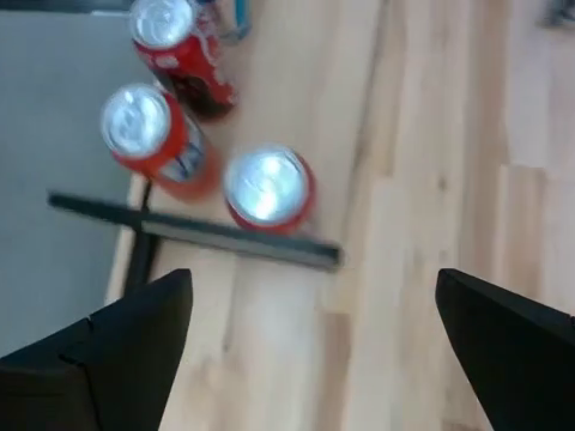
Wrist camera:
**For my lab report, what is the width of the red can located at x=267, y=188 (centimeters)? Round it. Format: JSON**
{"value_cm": 6}

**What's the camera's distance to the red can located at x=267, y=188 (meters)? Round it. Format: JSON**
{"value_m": 0.26}

